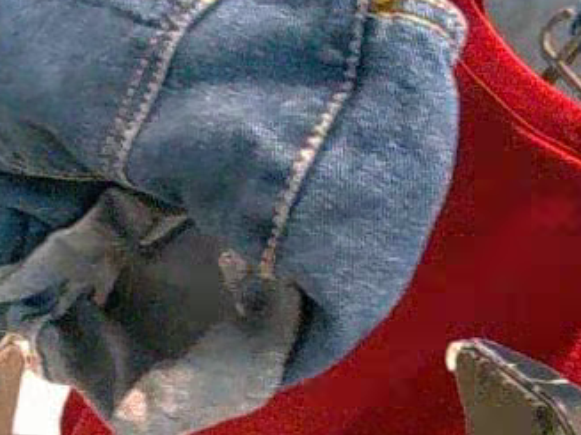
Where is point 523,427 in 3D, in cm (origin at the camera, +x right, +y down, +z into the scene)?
(2.9, 2.7, 9.4)

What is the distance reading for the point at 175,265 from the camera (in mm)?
307

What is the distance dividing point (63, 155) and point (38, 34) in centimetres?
4.5

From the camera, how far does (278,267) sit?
0.192m

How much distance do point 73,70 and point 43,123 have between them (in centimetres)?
2.6

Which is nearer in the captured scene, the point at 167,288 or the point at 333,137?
the point at 333,137

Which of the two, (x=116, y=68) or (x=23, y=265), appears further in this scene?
(x=23, y=265)

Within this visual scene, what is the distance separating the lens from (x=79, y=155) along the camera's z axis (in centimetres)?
25.2

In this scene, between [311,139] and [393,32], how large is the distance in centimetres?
3.4

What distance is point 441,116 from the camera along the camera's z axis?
0.193 meters

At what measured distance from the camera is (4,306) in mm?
320

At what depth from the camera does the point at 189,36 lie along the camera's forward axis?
0.734ft

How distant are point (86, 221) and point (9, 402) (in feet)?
0.703

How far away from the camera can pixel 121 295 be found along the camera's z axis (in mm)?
323

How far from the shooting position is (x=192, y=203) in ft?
0.694

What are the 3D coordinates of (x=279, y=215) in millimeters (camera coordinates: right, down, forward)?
(-3, 0, 190)

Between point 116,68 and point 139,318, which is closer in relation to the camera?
point 116,68

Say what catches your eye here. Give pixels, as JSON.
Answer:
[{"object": "dark shorts", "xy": [208, 103]}]
